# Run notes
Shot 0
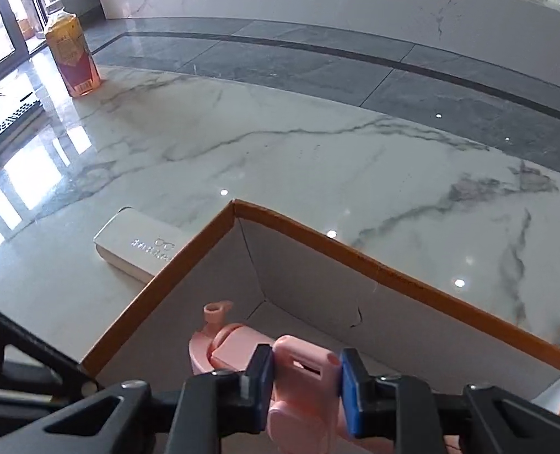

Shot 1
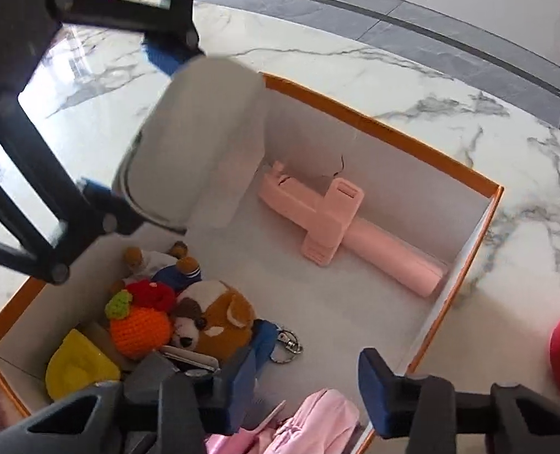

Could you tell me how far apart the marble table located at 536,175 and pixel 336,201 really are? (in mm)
271

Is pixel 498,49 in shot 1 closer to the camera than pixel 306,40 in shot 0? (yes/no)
yes

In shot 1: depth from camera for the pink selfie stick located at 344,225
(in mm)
322

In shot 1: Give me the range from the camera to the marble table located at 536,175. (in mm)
414

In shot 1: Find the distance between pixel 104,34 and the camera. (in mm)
622

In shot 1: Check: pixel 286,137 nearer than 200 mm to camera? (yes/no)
no

